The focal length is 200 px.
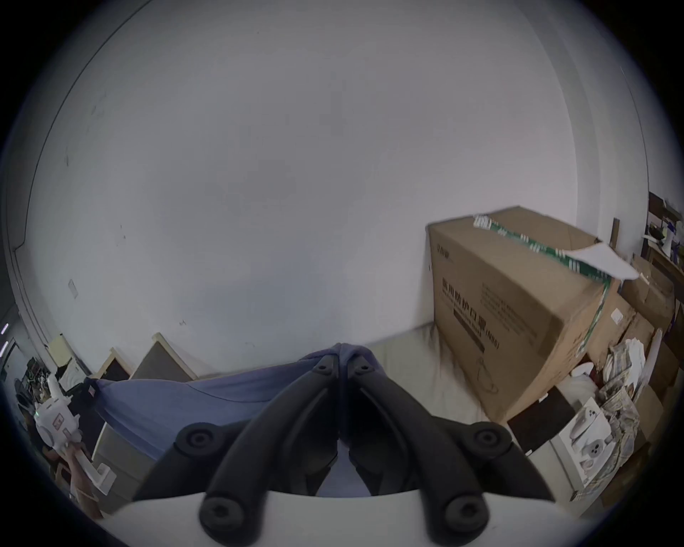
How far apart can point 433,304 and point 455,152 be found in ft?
2.217

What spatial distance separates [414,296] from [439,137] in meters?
0.665

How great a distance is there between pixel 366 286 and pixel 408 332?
13.38 inches

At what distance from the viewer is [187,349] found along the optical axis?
900mm

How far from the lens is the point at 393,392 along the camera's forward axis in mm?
70

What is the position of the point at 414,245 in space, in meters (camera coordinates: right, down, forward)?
(0.284, -0.113, 0.760)

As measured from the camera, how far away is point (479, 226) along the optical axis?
60.8 cm

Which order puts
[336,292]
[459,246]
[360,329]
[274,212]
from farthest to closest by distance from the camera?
1. [360,329]
2. [336,292]
3. [274,212]
4. [459,246]

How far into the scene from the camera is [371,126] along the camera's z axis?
55.3cm

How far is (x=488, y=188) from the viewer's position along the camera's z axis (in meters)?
0.661

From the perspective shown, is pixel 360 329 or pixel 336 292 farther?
pixel 360 329

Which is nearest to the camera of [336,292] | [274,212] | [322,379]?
[322,379]

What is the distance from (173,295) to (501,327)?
1.264 m

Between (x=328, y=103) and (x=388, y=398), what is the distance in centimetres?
75.0

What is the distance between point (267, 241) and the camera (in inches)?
27.72

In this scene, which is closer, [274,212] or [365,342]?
[274,212]

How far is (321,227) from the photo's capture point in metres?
0.701

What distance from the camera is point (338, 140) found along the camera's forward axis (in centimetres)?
57.1

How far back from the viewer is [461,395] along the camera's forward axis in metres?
0.566

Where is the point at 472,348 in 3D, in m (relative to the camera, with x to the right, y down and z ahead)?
(0.449, 0.255, 0.574)

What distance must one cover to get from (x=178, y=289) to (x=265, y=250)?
0.500 meters

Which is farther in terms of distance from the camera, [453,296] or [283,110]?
[453,296]

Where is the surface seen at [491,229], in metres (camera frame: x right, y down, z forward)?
(0.516, -0.154, 0.568)
